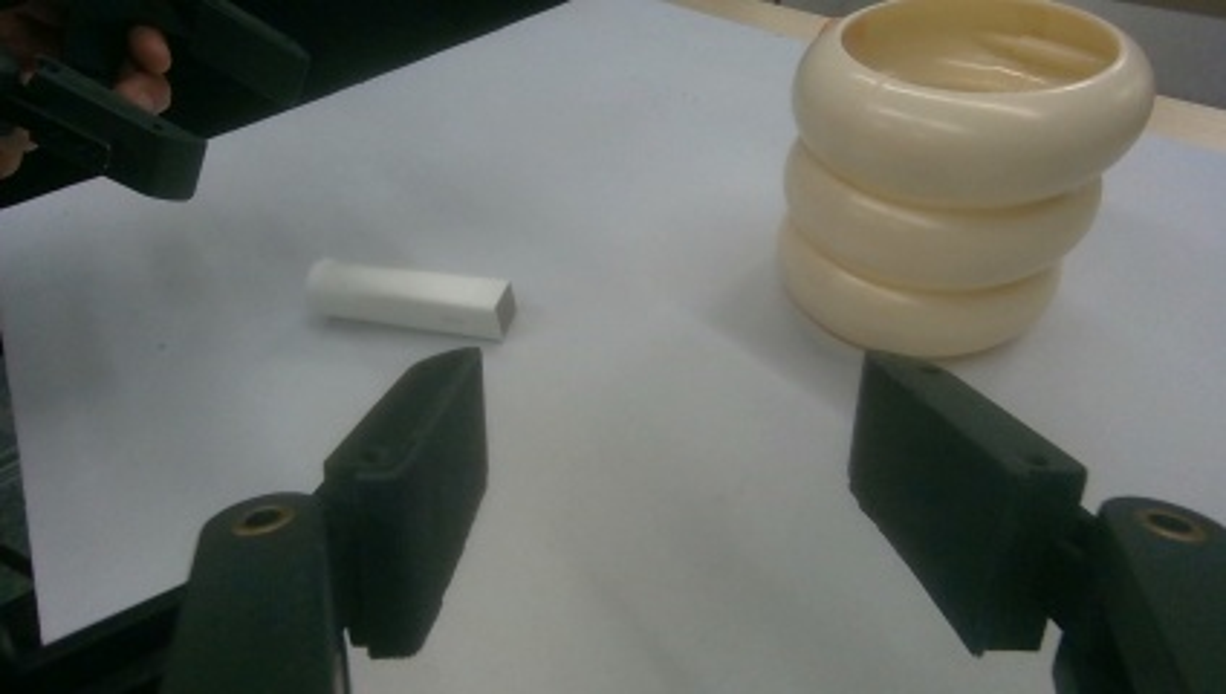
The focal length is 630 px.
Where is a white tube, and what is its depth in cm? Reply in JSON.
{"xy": [412, 299], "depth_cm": 26.5}
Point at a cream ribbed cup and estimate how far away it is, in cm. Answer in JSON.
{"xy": [961, 174], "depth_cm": 17.9}
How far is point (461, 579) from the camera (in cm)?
19.6
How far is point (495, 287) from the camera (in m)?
0.264
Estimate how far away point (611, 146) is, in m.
0.376
